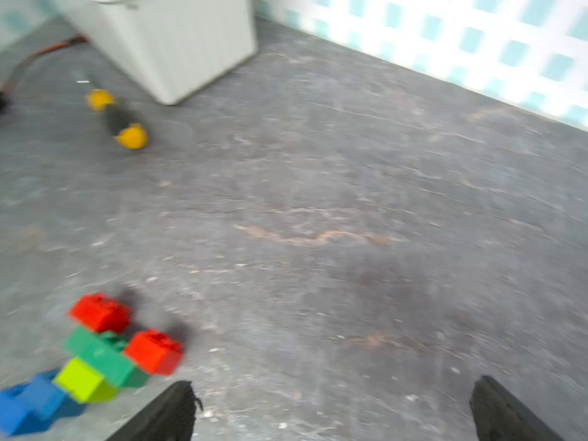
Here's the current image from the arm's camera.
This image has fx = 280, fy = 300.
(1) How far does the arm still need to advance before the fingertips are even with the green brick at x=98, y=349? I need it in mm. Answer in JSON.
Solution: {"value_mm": 106}
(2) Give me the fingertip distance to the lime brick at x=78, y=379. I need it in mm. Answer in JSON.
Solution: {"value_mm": 240}
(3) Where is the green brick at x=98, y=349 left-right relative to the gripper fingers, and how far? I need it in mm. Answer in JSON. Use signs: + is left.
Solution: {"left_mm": 191}
